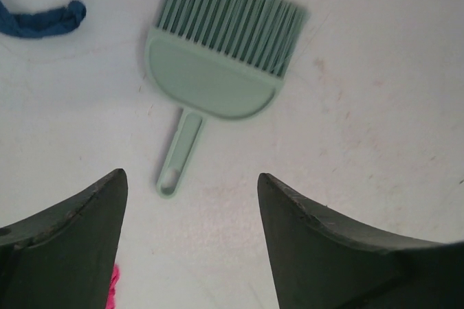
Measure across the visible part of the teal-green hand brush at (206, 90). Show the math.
Physical size ~ 10.5 cm
Opposite edges: (147, 71), (263, 109)
Size in pixels = sqrt((263 - 147)**2 + (109 - 71)**2) = 122 px
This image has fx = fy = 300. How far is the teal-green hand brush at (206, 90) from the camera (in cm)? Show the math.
Depth = focal length * physical size / size in pixels = 300 * 10.5 / 122 = 25.8 cm
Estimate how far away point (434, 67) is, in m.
0.261
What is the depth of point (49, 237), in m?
0.072
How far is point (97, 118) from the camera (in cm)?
25.5
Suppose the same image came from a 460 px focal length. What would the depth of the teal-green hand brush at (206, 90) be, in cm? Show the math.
Depth = focal length * physical size / size in pixels = 460 * 10.5 / 122 = 39.6 cm
